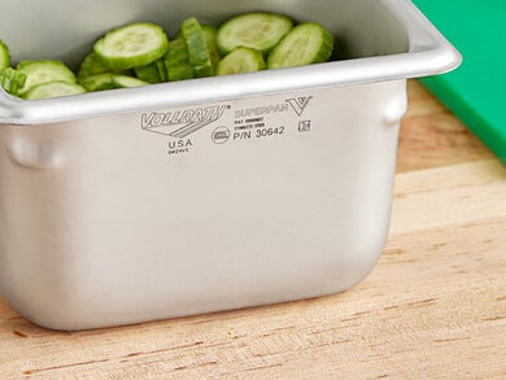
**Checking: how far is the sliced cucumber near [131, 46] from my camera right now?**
90.3 cm.

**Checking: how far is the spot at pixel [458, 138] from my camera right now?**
96.9 cm.

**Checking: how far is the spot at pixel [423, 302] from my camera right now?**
87.7 cm.

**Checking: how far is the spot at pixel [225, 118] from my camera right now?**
81.8 cm.

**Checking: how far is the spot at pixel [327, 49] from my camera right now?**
89.1 cm.

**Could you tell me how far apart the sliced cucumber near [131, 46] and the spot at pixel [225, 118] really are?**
9.4 cm.

